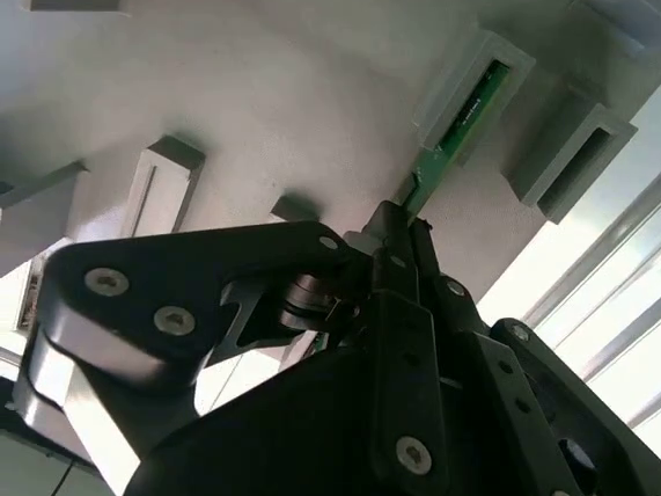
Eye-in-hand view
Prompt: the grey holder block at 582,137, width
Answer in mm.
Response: approx. 36 mm

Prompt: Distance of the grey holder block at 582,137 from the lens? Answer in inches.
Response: approx. 5.4 in

